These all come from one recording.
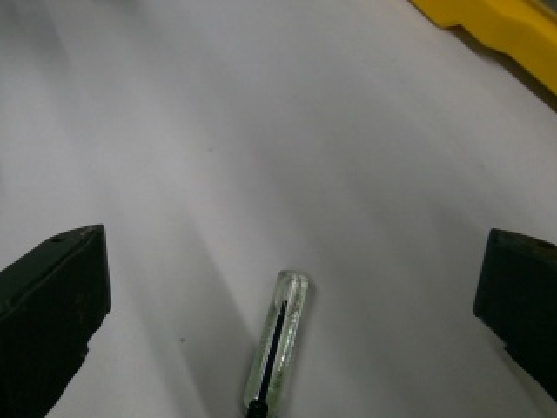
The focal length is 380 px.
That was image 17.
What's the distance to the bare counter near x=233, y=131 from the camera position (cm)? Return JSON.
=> {"value_cm": 15.3}
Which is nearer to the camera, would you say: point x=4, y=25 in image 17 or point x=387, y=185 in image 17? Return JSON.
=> {"value": "point x=387, y=185 in image 17"}
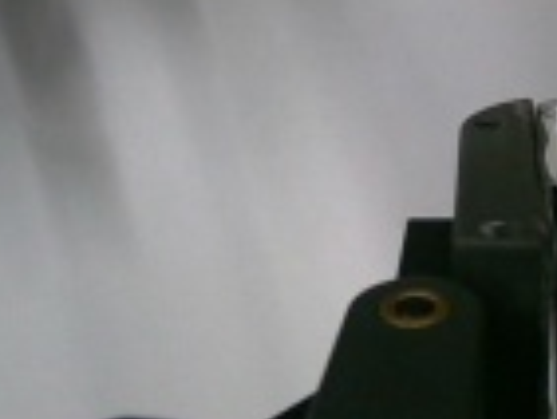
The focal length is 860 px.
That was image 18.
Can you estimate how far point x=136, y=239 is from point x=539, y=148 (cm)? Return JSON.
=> {"value_cm": 19.6}
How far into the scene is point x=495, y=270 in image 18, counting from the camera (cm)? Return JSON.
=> {"value_cm": 7.5}
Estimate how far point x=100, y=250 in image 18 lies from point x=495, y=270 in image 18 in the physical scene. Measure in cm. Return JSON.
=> {"value_cm": 21.2}
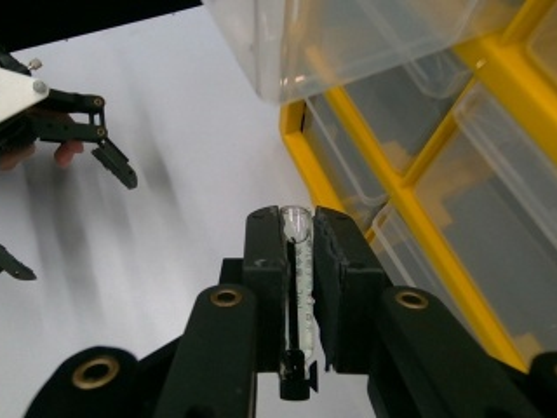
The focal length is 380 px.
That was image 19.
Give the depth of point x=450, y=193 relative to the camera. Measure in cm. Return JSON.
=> {"value_cm": 18.7}
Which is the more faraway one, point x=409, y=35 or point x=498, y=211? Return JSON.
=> {"value": "point x=498, y=211"}
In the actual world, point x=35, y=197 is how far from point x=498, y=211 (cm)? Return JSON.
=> {"value_cm": 35.5}
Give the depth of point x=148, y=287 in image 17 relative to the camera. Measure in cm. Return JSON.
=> {"value_cm": 12.7}
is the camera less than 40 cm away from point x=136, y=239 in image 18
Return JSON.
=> {"value": true}
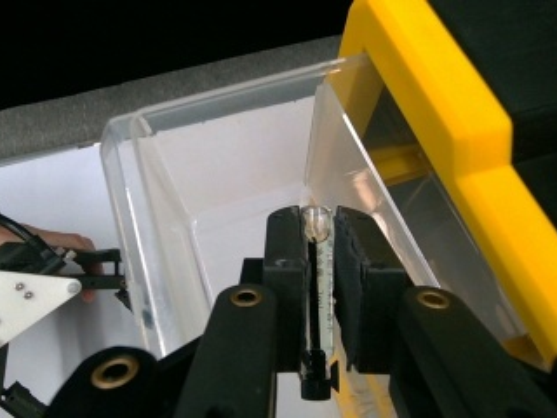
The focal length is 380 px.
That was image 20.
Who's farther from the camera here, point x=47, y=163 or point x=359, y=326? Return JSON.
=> {"value": "point x=47, y=163"}
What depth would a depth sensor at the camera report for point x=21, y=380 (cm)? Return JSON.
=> {"value_cm": 34.6}
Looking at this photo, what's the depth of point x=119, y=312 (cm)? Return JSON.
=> {"value_cm": 37.5}
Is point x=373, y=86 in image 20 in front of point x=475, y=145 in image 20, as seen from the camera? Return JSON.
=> {"value": false}
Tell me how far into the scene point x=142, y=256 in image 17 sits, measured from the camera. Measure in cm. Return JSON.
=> {"value_cm": 13.2}
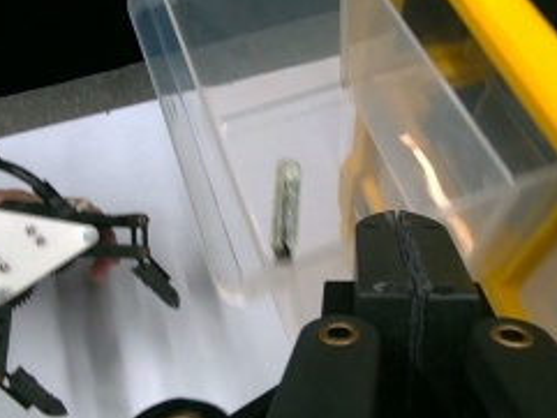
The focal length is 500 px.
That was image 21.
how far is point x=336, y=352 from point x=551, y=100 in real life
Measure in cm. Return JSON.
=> {"value_cm": 9.0}
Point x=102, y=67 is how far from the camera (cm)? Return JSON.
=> {"value_cm": 122.7}
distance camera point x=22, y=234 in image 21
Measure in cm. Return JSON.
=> {"value_cm": 28.9}
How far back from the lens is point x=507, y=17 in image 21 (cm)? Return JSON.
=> {"value_cm": 13.3}
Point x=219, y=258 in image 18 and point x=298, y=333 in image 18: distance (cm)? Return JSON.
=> {"value_cm": 3.3}
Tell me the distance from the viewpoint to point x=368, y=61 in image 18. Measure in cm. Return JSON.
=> {"value_cm": 27.0}
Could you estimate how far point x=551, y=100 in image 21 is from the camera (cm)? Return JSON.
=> {"value_cm": 11.6}
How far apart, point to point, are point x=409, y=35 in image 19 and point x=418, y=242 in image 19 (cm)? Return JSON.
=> {"value_cm": 12.5}
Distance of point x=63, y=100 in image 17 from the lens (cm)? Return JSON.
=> {"value_cm": 16.2}
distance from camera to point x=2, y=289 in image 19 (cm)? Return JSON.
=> {"value_cm": 29.4}
